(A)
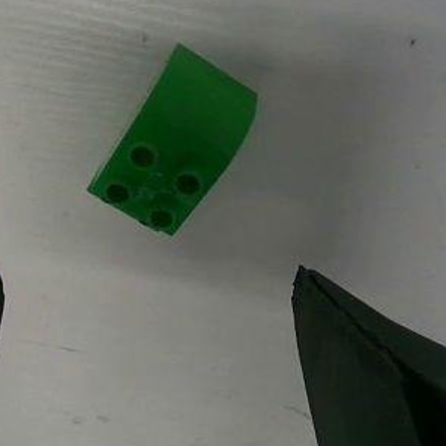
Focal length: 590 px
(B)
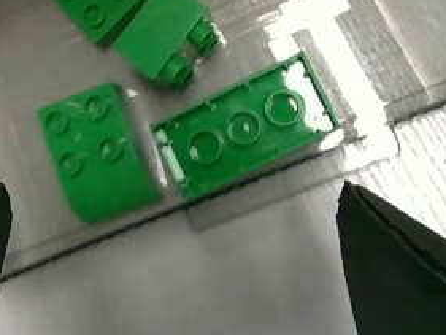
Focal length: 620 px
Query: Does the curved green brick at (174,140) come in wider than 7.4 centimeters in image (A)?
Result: nope
